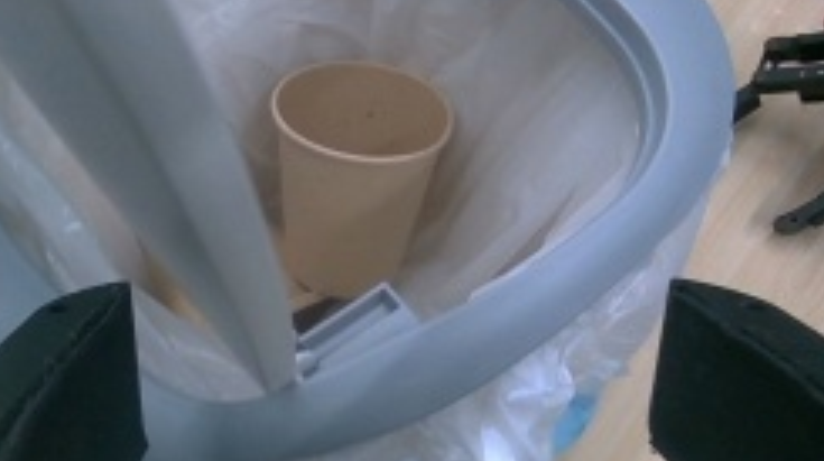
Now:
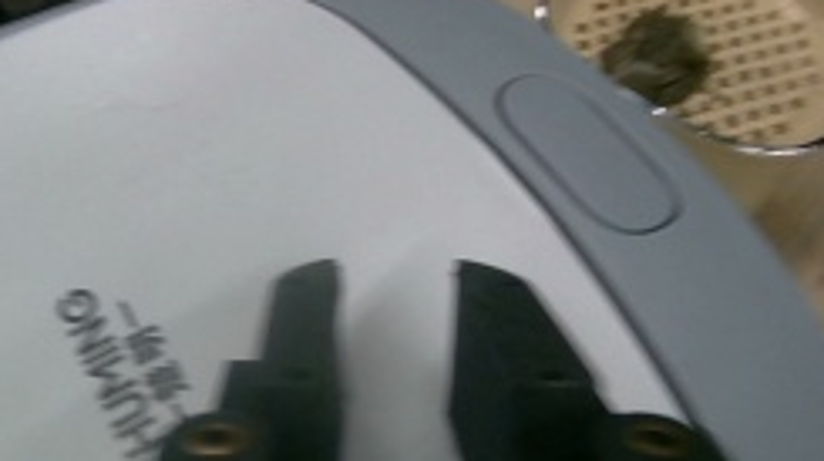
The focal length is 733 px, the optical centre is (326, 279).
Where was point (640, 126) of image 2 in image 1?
out of view
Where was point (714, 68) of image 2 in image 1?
out of view
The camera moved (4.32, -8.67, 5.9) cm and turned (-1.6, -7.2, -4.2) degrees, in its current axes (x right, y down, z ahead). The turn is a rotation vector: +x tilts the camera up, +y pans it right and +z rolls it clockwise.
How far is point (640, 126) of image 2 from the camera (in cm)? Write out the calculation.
In image 1: out of view, so can't triangulate
Estimated depth ≈ 14.1 cm
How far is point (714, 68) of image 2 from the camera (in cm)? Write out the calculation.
In image 1: out of view, so can't triangulate
Estimated depth ≈ 34.9 cm
